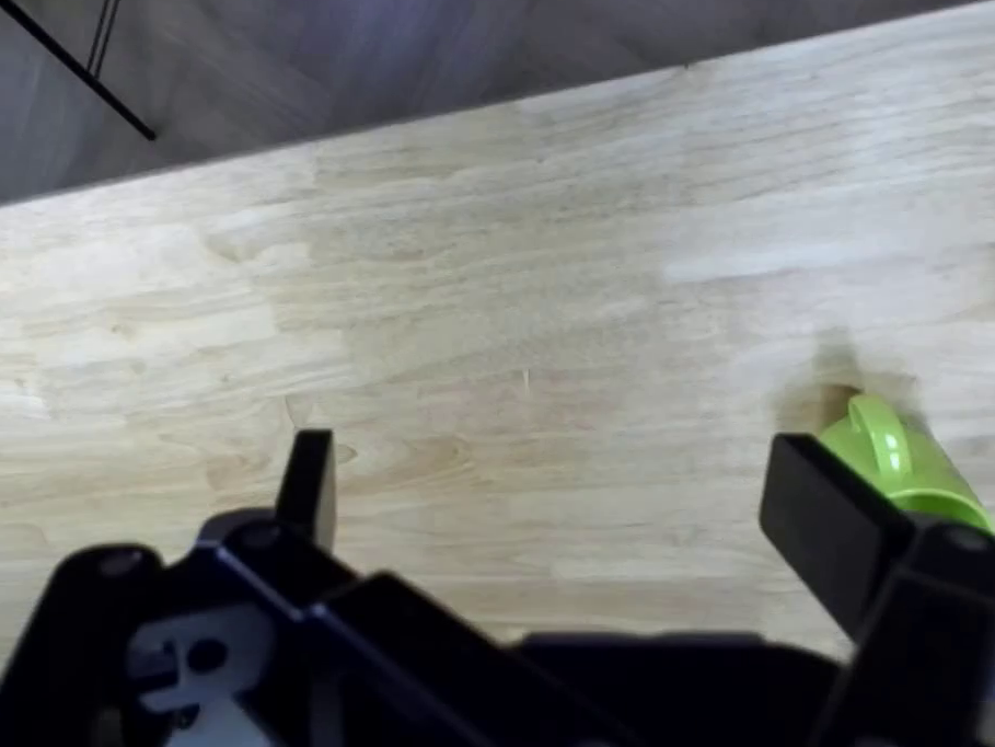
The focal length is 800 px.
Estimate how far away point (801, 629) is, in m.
0.644
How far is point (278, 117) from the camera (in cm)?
144.4
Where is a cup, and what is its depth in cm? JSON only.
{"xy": [893, 455], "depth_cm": 47.6}
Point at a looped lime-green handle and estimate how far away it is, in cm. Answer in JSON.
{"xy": [874, 416], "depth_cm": 48.7}
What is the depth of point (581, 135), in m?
0.507
